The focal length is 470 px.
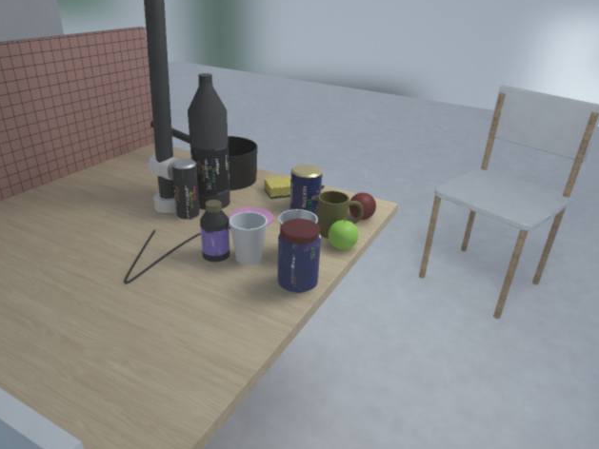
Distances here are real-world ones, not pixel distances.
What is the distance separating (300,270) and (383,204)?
445 mm

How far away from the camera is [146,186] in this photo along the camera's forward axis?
1.23m

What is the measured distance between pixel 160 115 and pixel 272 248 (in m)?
0.38

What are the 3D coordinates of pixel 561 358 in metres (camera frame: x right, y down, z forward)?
(1.003, 0.513, 1.793)

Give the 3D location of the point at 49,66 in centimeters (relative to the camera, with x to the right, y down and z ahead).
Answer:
(-62.1, -39.2, 115.0)

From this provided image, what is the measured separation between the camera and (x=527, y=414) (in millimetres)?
1556

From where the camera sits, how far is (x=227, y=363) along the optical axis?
698 millimetres

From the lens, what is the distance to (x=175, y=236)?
1.02 meters

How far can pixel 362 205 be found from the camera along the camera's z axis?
3.411 ft

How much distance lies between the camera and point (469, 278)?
7.348 feet

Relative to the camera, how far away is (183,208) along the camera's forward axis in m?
1.06

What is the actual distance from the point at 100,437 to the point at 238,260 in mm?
422

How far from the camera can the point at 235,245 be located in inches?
36.02

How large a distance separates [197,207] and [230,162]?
0.570ft

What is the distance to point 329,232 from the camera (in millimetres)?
986

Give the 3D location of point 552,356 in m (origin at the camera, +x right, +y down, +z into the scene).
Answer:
(0.975, 0.508, 1.800)

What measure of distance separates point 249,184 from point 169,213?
24.7 centimetres
